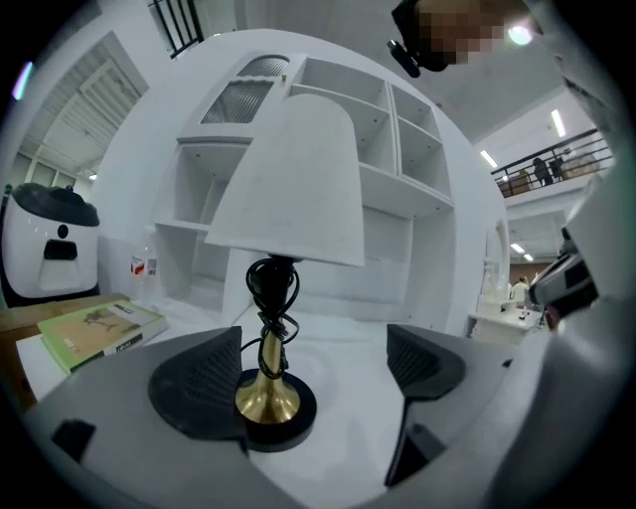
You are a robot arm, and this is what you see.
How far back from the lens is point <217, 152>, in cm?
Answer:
Around 35.4cm
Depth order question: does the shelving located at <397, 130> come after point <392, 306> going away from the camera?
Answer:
Nope
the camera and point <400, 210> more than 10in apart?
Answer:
Yep
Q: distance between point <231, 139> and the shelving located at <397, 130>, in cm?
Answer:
Around 57.1cm
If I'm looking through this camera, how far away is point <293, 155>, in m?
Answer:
Around 0.099m
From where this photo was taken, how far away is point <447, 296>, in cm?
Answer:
Around 44.8cm
